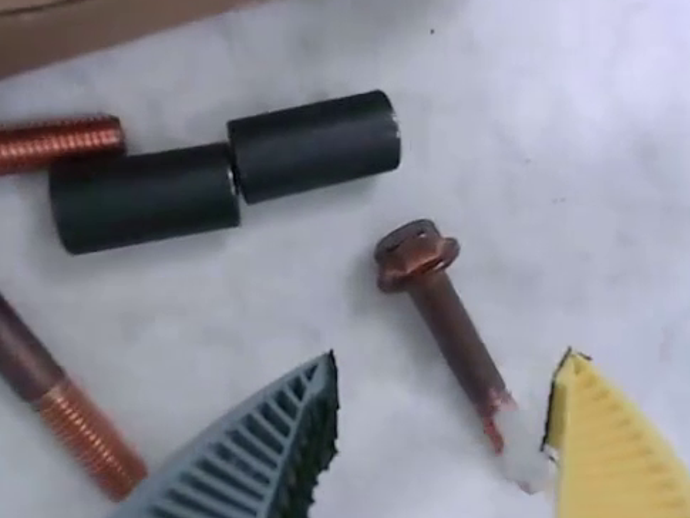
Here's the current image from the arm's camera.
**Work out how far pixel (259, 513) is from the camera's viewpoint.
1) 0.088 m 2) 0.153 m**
1

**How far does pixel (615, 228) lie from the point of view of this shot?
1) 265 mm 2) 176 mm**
2

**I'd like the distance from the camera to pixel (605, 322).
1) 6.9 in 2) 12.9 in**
1

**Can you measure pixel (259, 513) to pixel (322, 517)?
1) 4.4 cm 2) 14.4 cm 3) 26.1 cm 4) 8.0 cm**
4

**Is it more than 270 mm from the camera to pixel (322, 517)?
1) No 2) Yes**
1

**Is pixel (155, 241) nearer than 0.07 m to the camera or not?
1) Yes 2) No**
2

